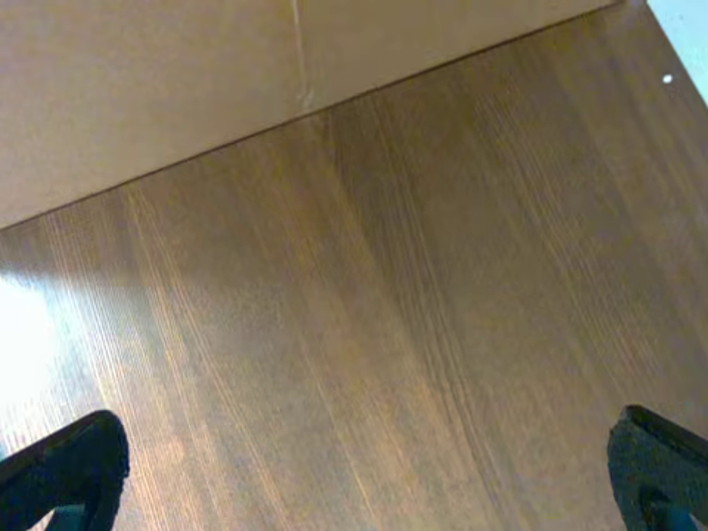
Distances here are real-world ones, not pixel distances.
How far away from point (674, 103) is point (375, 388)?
464mm

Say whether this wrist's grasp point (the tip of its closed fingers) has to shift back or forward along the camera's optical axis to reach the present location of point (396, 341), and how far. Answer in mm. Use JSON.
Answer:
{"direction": "forward", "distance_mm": 373}

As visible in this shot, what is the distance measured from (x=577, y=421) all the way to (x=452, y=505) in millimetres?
147

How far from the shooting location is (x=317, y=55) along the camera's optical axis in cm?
42.6

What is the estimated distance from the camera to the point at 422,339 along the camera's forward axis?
0.47 m

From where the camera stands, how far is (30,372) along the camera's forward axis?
17.95 inches

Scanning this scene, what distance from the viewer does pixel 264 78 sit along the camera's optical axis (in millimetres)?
428

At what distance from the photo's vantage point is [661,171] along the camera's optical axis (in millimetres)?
508

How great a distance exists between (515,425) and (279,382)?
0.757 feet

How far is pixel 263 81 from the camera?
0.43 meters

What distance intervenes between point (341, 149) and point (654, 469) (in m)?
0.46

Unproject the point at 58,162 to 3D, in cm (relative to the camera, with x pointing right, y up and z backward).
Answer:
(-25.2, 8.8, -42.0)

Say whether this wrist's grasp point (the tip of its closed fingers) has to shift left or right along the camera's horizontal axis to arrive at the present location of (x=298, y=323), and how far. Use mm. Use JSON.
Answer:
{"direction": "left", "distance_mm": 57}

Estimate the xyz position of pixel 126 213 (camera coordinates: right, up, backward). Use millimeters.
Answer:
(-225, 52, -486)

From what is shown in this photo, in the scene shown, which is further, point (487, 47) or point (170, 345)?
point (487, 47)

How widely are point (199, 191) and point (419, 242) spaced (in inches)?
8.98

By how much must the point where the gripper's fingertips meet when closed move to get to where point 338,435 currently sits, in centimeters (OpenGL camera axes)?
(-1.8, -12.6, -35.5)

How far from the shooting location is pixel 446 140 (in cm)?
50.8

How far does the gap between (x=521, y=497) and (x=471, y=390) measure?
0.359ft

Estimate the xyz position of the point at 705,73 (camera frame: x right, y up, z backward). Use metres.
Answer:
(0.391, 0.214, -0.507)

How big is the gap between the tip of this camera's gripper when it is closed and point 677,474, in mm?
52

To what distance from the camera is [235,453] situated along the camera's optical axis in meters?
0.45

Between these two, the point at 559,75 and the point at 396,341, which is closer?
the point at 396,341

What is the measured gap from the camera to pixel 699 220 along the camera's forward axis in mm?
499

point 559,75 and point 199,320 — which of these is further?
point 559,75
